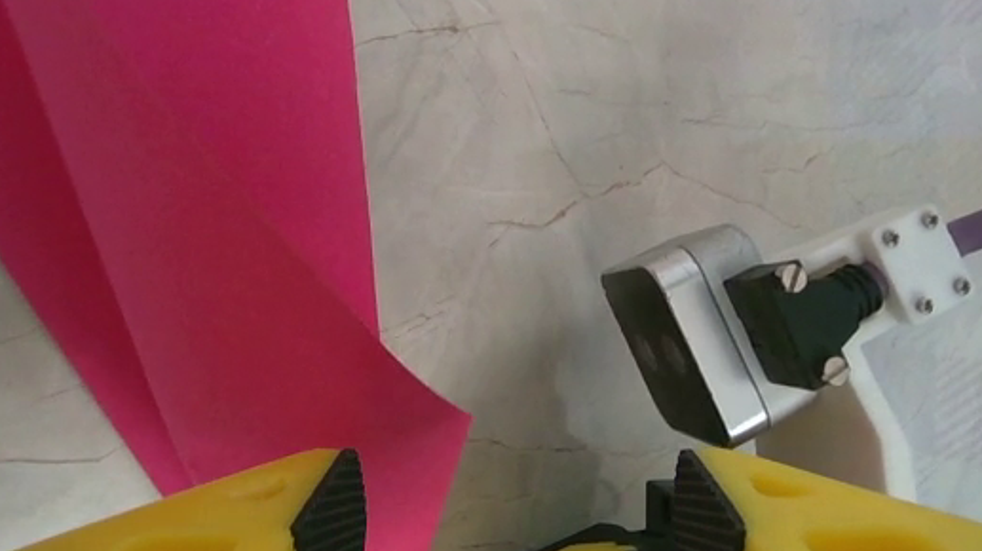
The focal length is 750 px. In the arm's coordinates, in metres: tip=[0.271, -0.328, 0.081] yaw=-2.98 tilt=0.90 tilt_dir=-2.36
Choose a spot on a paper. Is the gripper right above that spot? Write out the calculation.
Paper: at (145, 132)
Going straight down, the gripper lands at: (279, 404)
Error right in the picture ≈ -0.024 m
Error up in the picture ≈ 0.047 m
Picture right, in the arm's axes = (cos(yaw), sin(yaw)) = (cos(-2.98), sin(-2.98)) = (-0.987, -0.161)
Picture up, in the arm's axes = (-sin(yaw), cos(yaw)) = (0.161, -0.987)
Move = error right × picture right + error up × picture up = -0.024 × (-0.987, -0.161) + 0.047 × (0.161, -0.987) = (0.031, -0.043) m
New position = tip + move = (0.271, -0.328) + (0.031, -0.043) = (0.302, -0.371) m
Length of the move = √(0.031² + (-0.043)²) = 0.053 m
Lined up (within 0.02 m)? 0.053 ≥ 0.02, so no
